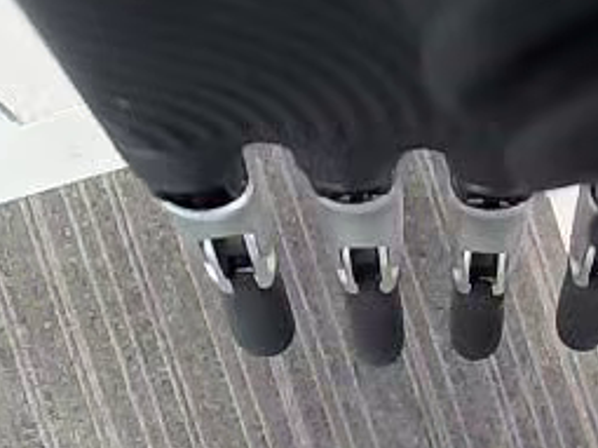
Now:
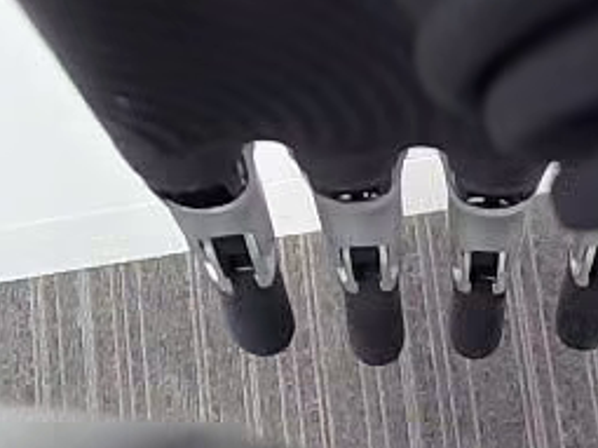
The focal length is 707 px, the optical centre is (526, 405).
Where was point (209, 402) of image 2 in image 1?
[38, 390]
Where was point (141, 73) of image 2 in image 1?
on the gripper
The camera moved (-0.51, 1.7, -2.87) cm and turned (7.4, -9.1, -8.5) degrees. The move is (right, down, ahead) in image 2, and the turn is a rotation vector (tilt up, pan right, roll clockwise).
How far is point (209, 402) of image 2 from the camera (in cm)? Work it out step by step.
Match in image 1: (38, 390)
Lens distortion: small
Corrected for the turn = (38, 390) rotated by (-7.4, 9.1, 8.5) degrees = (189, 421)
Parallax in x = 189 - 209 = -20 px
Pixels from centre = 189 - 526 = -337 px
Depth = (focal length · move right - pixels from centre · move ahead) / parallax = (707 · (-0.51) - (-337) · (-2.87)) / (-20) = (-360.57 - 967.19) / (-20) = -1327.76 / (-20) = 66.4 cm
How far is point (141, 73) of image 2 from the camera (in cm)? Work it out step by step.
Match in image 1: it moves with the camera, so can't triangulate
Estimated depth ≈ 8.1 cm
